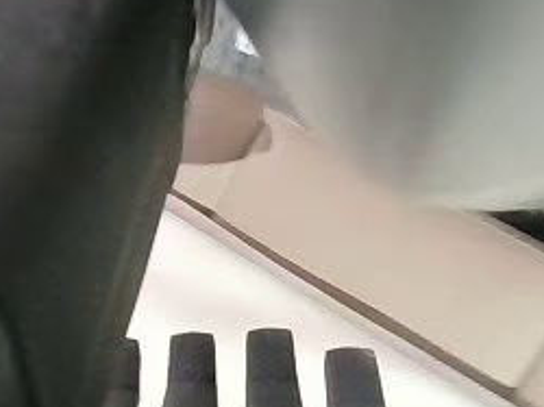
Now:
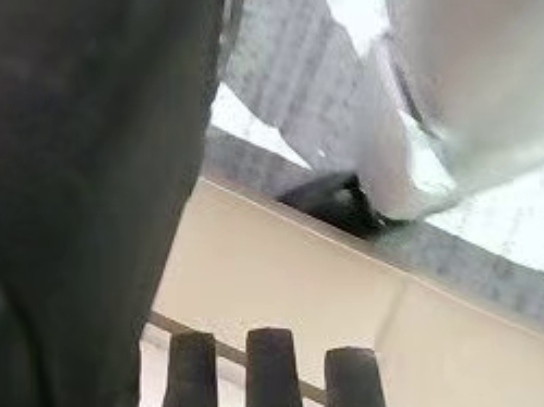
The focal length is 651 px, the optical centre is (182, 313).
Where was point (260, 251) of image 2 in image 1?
[440, 246]
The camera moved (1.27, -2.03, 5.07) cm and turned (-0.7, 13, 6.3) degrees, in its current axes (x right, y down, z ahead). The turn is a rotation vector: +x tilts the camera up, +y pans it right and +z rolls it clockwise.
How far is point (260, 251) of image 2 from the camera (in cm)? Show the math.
In image 1: (440, 246)
Lens distortion: small
Corrected for the turn = (440, 246) rotated by (0.7, -13, -6.3) degrees = (273, 224)
Parallax in y = 224 - 251 = -27 px
Pixels from centre = 224 - 313 = -89 px
Depth = (focal length * move down - pixels from centre * move ahead) / parallax = (651 * (-2.03) - (-89) * 5.07) / (-27) = (-1321.53 - (-451.23)) / (-27) = -870.3 / (-27) = 32.2 cm
